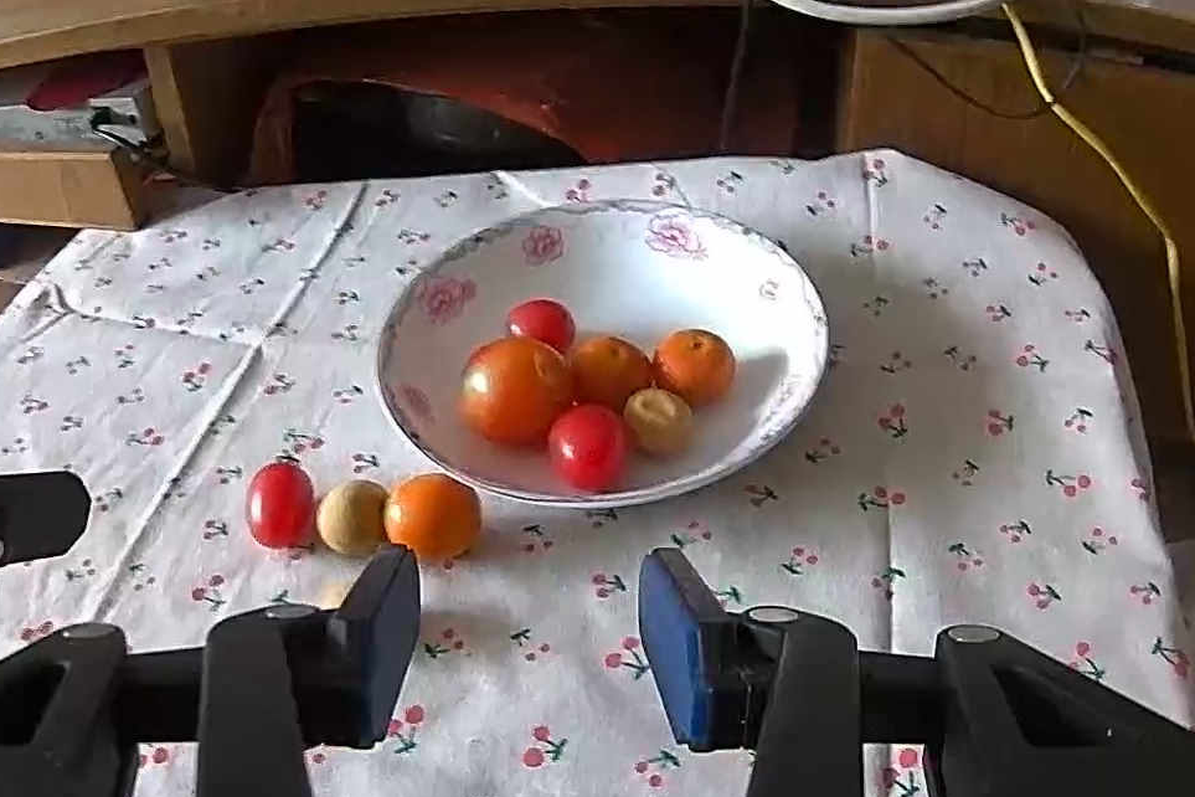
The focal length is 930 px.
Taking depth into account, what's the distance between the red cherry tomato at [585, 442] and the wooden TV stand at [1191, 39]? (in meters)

I'd say 0.366 m.

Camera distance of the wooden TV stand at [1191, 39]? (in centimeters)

Looks like 35.3 cm.

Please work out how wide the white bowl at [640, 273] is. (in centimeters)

Maybe 17.4 cm.

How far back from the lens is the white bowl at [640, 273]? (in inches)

Around 16.2 in.

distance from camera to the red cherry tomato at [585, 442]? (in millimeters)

I'd estimate 314 mm.

